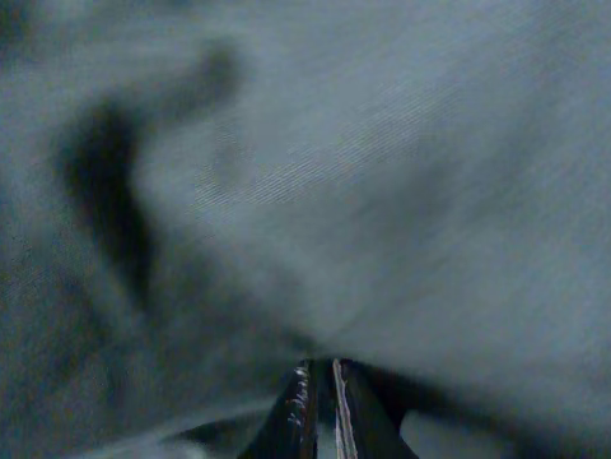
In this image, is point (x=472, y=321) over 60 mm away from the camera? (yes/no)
yes

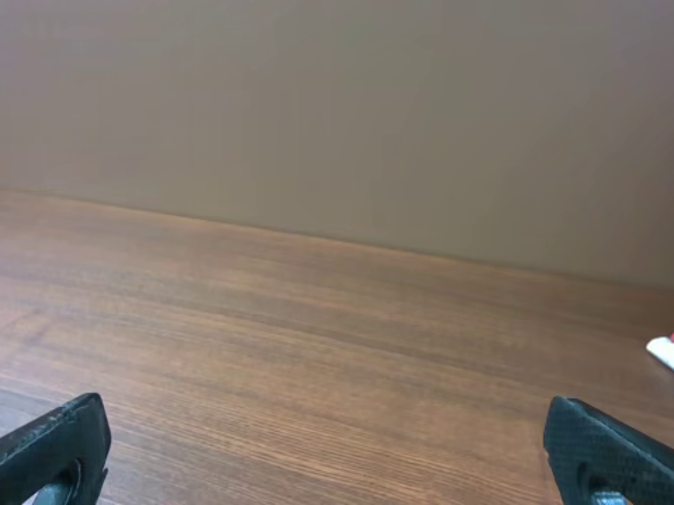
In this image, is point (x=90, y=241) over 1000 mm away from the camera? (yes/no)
no

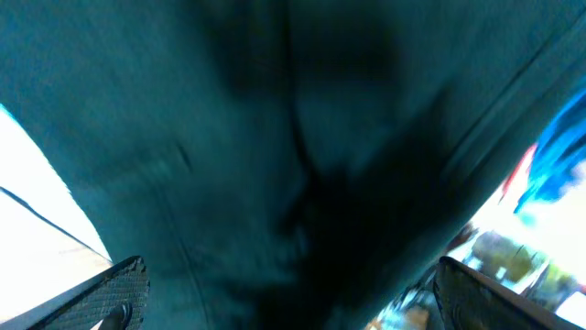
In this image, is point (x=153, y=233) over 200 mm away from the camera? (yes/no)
no

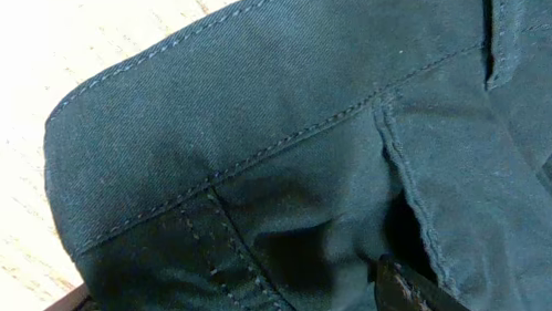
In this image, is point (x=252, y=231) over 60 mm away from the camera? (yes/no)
yes

